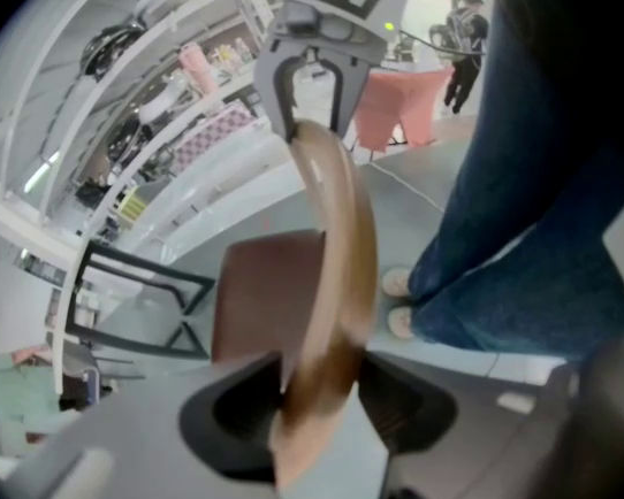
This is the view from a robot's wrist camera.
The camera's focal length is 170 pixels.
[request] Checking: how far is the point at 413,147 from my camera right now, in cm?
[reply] about 106.4 cm
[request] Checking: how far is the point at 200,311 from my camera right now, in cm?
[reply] about 96.4 cm
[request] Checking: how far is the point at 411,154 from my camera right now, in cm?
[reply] about 97.9 cm
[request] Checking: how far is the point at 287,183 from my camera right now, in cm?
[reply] about 143.7 cm
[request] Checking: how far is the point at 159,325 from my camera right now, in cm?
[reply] about 99.9 cm
